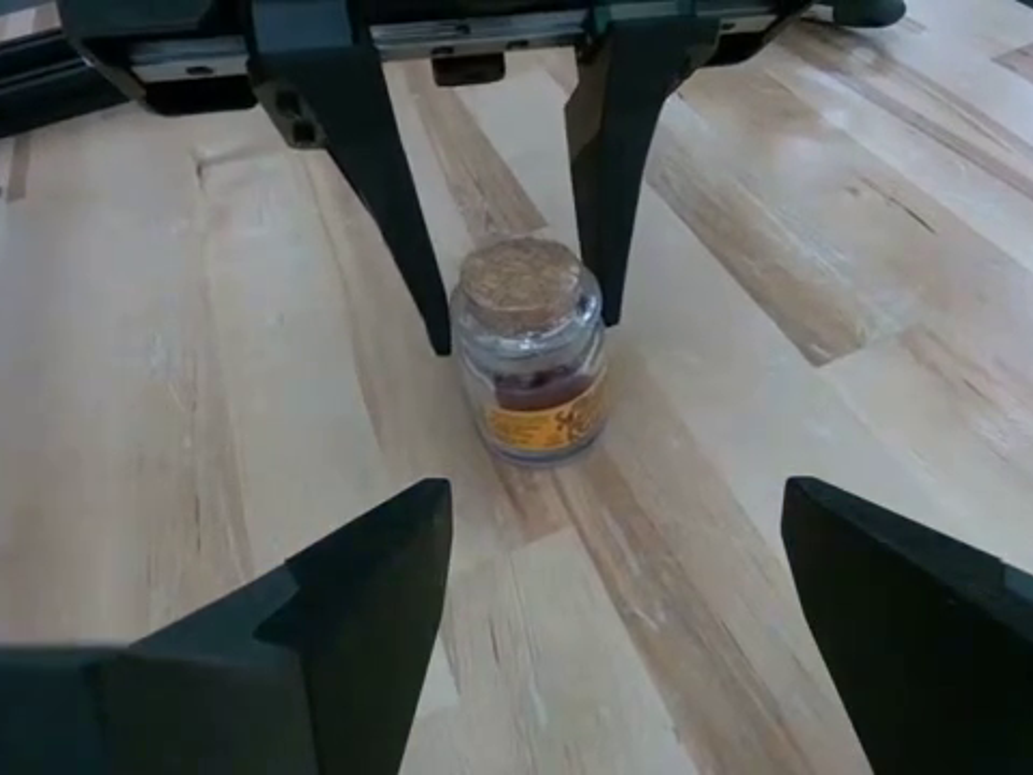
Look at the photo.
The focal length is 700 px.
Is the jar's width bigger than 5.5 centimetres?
no
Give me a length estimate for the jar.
approximately 6.4 centimetres
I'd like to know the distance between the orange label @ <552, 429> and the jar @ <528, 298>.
approximately 4.1 centimetres
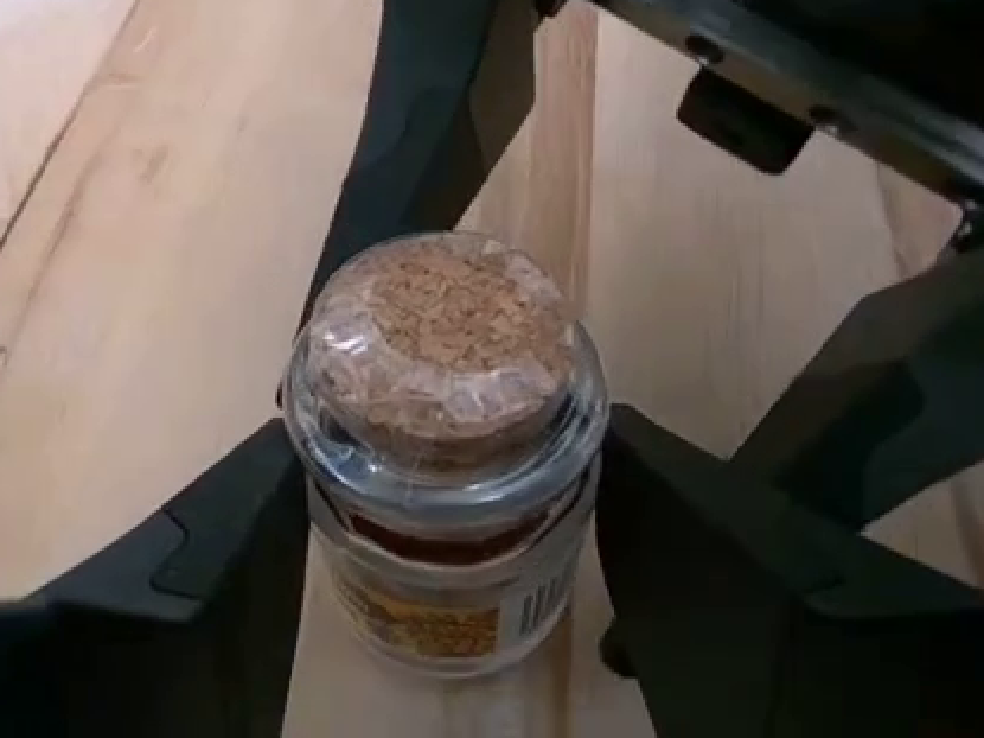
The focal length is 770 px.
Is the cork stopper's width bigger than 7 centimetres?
no
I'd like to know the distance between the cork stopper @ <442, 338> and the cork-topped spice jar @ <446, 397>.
approximately 0.7 centimetres
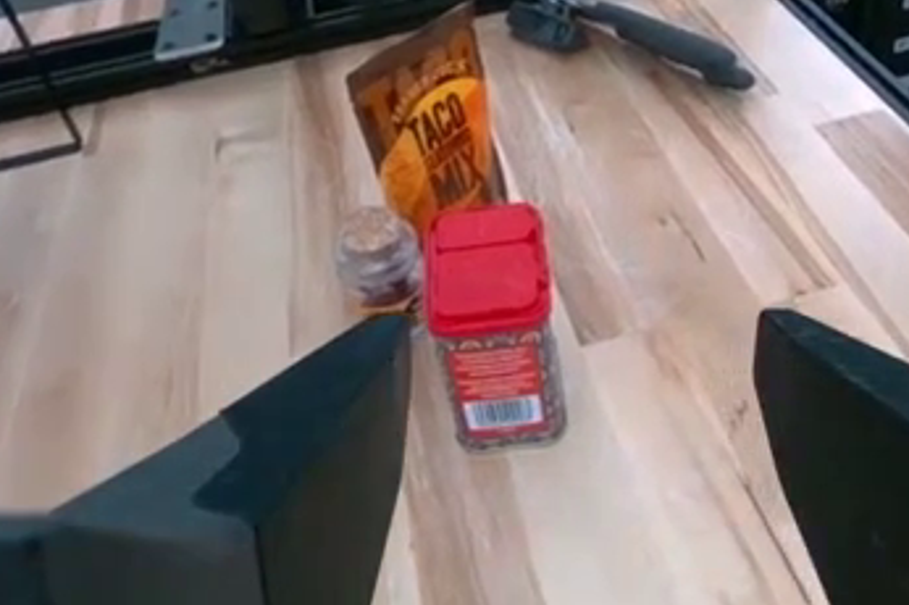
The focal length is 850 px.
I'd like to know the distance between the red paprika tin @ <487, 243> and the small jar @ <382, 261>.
approximately 6.6 centimetres
